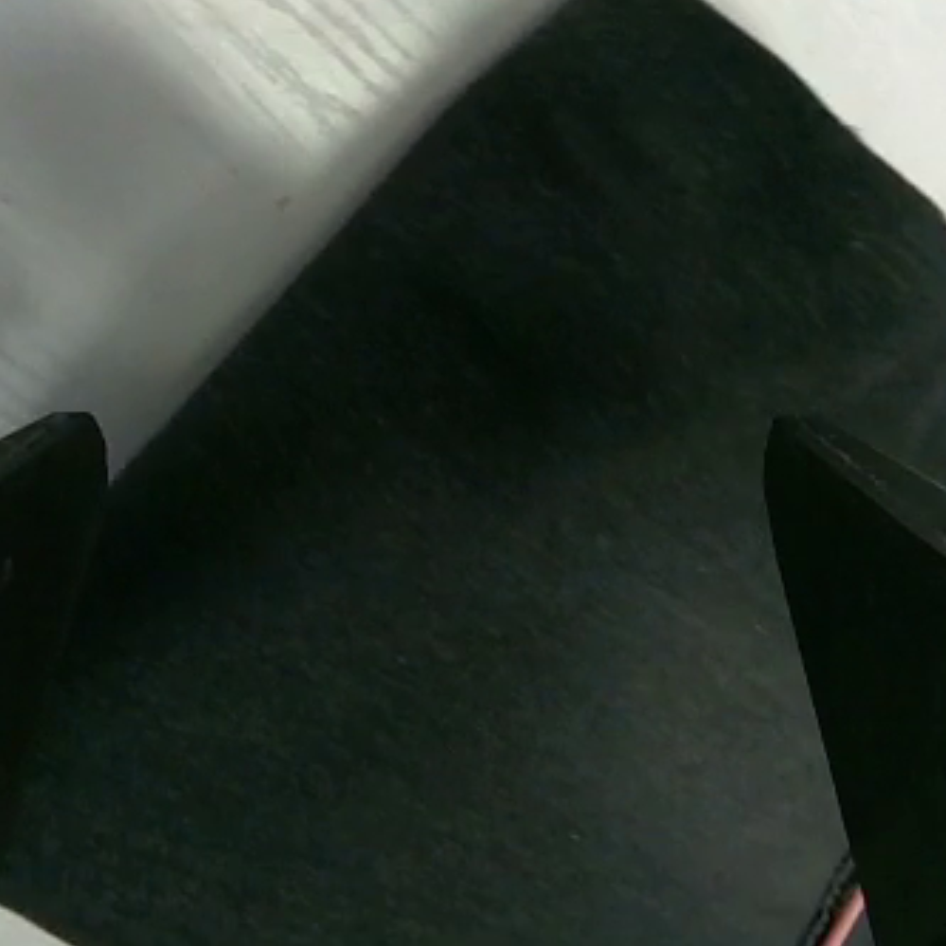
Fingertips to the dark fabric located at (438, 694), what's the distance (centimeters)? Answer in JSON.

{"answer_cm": 7.3}

